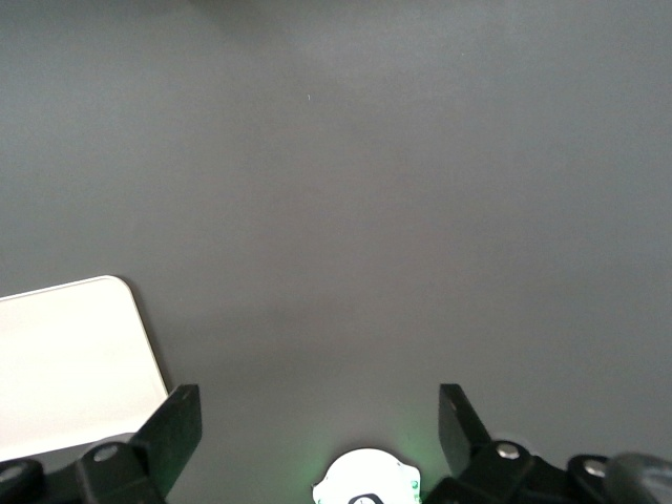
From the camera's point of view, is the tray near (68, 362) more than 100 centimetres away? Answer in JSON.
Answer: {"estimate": false}
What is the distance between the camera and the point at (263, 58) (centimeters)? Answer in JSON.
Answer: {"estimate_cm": 54.7}
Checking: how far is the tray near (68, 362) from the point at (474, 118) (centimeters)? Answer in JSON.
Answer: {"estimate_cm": 72.2}
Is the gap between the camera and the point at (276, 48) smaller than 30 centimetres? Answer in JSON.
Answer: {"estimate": false}
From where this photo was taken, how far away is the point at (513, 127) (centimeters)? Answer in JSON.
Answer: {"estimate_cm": 58.1}
